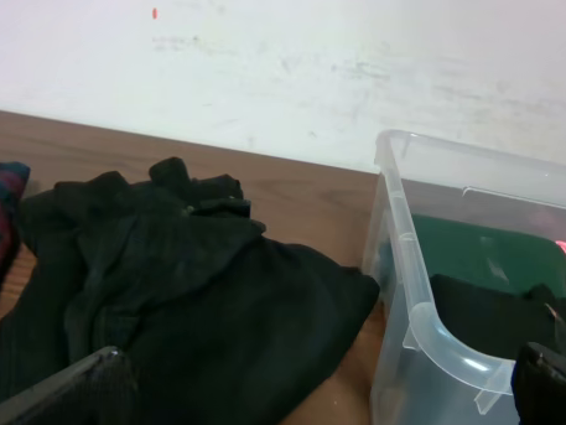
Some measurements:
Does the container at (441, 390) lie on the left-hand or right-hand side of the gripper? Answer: right
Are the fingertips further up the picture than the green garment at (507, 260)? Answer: No
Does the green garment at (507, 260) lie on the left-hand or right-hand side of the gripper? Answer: right
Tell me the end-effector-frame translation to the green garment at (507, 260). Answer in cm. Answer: 16.4 right, then 10.4 down, then 21.9 forward
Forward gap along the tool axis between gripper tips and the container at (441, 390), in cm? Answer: 5.6
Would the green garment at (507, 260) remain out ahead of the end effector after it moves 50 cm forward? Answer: No
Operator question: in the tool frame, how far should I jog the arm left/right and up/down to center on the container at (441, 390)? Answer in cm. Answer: 5.8 right, then 7.2 down
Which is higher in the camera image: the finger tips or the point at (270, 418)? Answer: The finger tips
